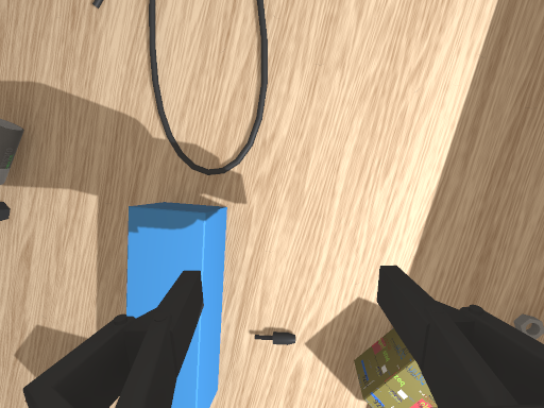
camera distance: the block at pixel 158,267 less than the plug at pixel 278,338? Yes.
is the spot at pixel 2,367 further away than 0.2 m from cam Yes.
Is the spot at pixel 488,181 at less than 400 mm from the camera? Yes.
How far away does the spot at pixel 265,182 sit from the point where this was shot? 25.7 cm.
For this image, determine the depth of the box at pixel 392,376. 20.6 cm.
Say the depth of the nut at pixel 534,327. 23.0 cm.
